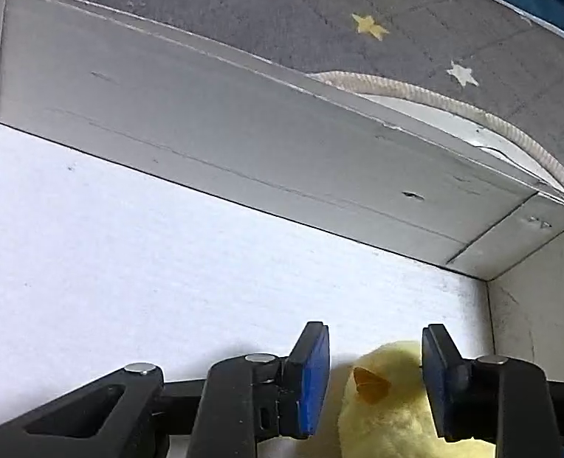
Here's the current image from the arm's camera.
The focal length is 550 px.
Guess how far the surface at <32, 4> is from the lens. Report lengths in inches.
Approximately 6.1 inches.
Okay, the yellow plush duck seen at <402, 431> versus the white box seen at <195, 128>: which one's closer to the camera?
Going with the yellow plush duck.
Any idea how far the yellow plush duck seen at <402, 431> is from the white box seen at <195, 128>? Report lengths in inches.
They're about 4.9 inches apart.
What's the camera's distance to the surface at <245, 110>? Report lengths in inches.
It's roughly 7.4 inches from the lens.
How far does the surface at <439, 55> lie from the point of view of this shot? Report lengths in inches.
The camera is 14.2 inches from the surface at <439, 55>.
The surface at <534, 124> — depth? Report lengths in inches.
Looks like 14.3 inches.
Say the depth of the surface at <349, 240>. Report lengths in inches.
Depth: 9.5 inches.
